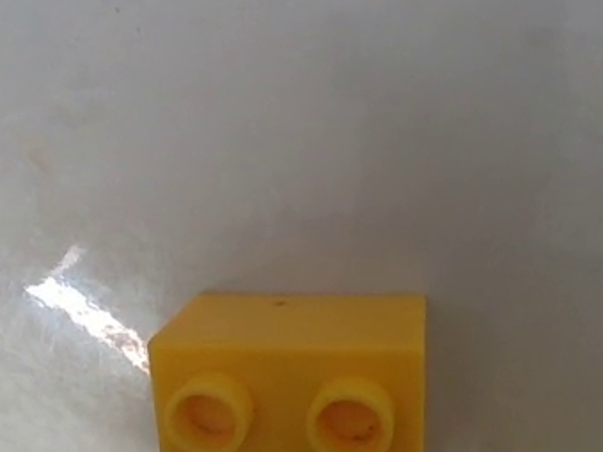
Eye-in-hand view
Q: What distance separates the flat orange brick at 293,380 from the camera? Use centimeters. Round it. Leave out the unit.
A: 8
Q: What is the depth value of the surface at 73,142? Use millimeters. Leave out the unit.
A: 96
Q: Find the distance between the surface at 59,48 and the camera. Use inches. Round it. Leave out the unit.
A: 4
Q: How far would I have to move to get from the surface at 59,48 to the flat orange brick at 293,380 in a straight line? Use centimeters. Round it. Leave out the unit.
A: 5
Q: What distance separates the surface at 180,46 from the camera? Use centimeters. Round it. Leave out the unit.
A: 9
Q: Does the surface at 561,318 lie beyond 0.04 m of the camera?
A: Yep.
